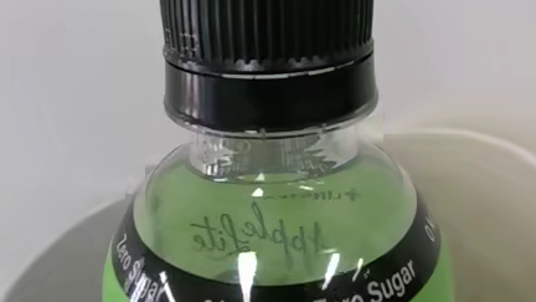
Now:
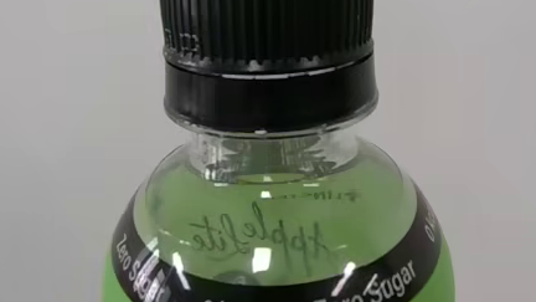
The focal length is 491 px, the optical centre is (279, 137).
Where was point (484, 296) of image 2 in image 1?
[532, 33]
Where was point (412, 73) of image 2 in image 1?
out of view
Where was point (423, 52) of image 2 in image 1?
out of view
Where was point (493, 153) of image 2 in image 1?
out of view
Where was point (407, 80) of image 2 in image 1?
out of view
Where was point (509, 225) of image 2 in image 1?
out of view
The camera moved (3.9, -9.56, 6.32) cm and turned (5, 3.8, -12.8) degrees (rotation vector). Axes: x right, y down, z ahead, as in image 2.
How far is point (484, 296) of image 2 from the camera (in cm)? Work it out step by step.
In image 1: (532, 33)
Lens distortion: small
With the camera's turn undone = (532, 33) rotated by (-5, -3.8, 12.8) degrees = (501, 132)
Disparity in y = 132 - 296 = -164 px
Pixels from centre = 132 - 137 = -5 px
Depth = (focal length * move down - pixels from centre * move ahead) / disparity = (491 * (-9.56) - (-5) * 6.32) / (-164) = (-4693.96 - (-31.6)) / (-164) = -4662.36 / (-164) = 28.4 cm
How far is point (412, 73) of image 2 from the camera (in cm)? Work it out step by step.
In image 1: out of view, so can't triangulate
Depth ≈ 22.9 cm
